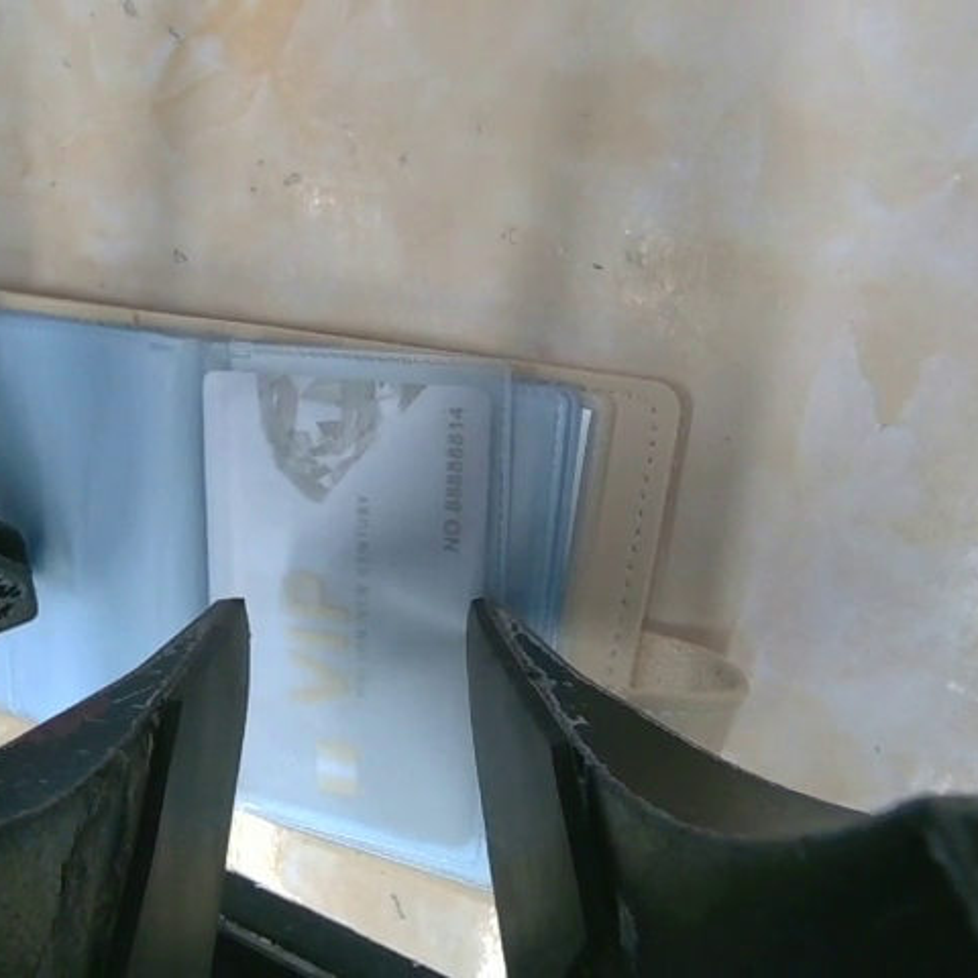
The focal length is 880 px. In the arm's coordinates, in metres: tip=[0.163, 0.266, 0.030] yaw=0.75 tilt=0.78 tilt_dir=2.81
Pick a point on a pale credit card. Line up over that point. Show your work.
Pale credit card: pixel (347, 459)
Where the gripper would land: (386, 597)
Gap right in the picture ≈ -0.007 m
Gap up in the picture ≈ 0.025 m
Picture right, in the arm's axes = (cos(yaw), sin(yaw)) = (cos(0.75), sin(0.75)) = (0.732, 0.682)
Picture up, in the arm's axes = (-sin(yaw), cos(yaw)) = (-0.682, 0.732)
Move = gap right × picture right + gap up × picture up = -0.007 × (0.732, 0.682) + 0.025 × (-0.682, 0.732) = (-0.022, 0.014) m
Goal = tip + move = (0.163, 0.266) + (-0.022, 0.014) = (0.141, 0.280) m
Length of the move = √((-0.022)² + 0.014²) = 0.026 m
Lined up to begin with (within 0.02 m)? 0.026 ≥ 0.02, so no
